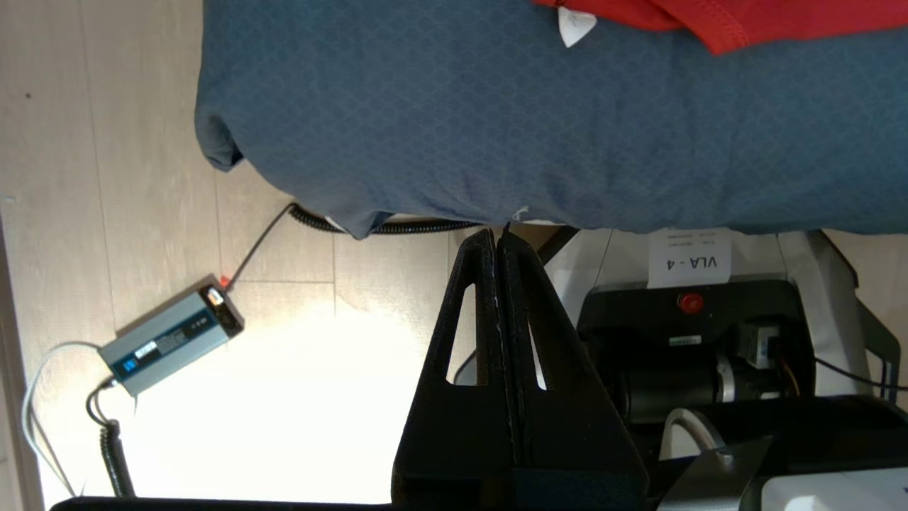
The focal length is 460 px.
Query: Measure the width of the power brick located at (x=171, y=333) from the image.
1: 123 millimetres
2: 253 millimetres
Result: 1
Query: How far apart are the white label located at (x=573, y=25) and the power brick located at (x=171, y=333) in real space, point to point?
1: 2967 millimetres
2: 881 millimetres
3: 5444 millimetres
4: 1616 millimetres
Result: 2
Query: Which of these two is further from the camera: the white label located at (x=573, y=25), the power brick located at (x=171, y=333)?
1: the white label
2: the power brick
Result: 2
